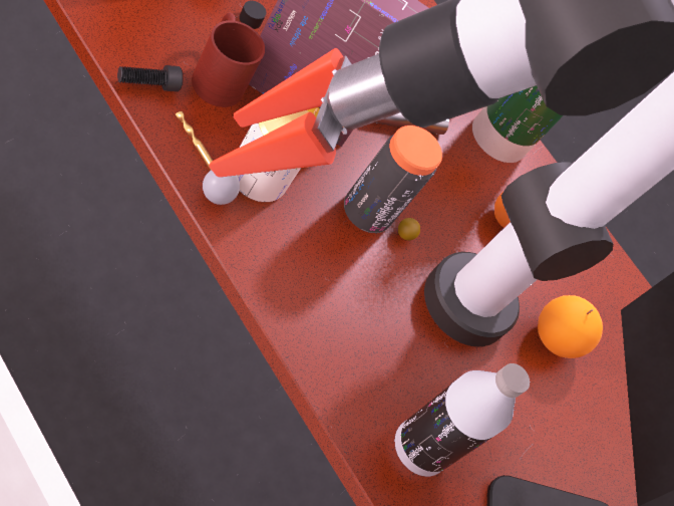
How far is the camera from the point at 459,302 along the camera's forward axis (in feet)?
3.863

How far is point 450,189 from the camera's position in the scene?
1317mm

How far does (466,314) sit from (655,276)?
4.810 feet

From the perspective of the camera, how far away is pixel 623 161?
95.3 cm

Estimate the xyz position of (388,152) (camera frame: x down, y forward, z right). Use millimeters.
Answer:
(-115, 1127, 59)

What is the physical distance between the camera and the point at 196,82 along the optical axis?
3.990 feet

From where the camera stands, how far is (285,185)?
1.157m

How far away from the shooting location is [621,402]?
1249 millimetres

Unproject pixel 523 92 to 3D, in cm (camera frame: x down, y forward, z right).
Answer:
(-20.8, 129.6, 24.1)

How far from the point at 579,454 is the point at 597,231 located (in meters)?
0.302

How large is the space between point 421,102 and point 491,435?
45.2 centimetres

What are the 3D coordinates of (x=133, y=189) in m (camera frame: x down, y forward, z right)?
(-0.129, 1.993, -0.412)

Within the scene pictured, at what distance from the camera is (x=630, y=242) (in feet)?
8.266

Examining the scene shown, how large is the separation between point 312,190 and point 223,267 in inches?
6.84

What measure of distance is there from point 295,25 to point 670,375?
57.2 cm

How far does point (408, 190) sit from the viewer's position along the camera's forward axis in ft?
3.746

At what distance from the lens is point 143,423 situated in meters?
1.751

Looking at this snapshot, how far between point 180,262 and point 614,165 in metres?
1.150
